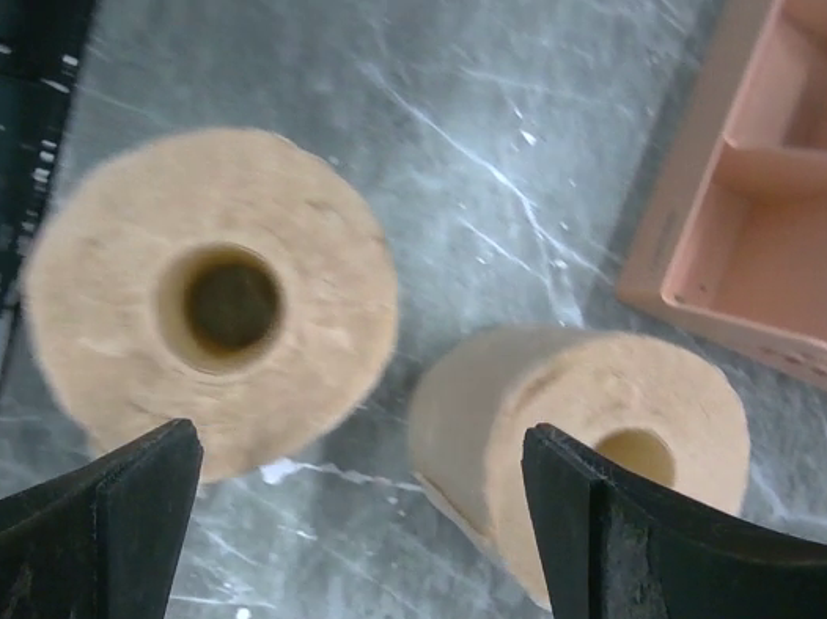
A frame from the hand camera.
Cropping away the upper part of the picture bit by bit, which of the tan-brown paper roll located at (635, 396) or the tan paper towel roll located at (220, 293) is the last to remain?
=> the tan-brown paper roll
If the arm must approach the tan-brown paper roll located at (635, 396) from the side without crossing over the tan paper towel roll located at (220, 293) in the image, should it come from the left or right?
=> right
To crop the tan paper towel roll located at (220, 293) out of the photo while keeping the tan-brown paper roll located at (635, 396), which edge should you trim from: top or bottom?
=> top
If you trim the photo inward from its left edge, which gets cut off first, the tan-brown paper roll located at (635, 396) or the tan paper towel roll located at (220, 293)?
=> the tan paper towel roll
